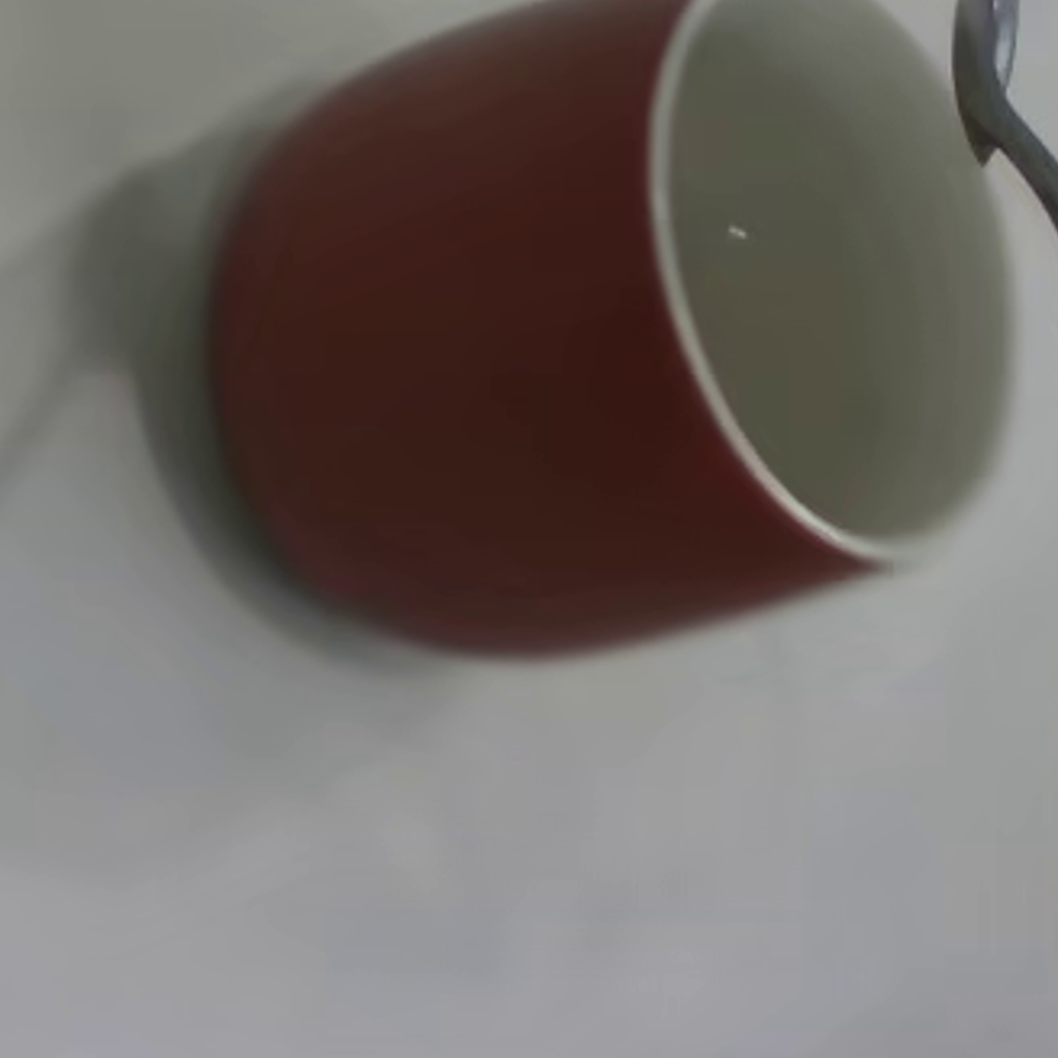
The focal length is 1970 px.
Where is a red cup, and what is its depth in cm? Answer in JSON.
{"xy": [614, 314], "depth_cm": 22.6}
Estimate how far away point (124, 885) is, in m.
0.263
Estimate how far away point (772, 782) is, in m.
0.364
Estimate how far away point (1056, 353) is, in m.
0.475
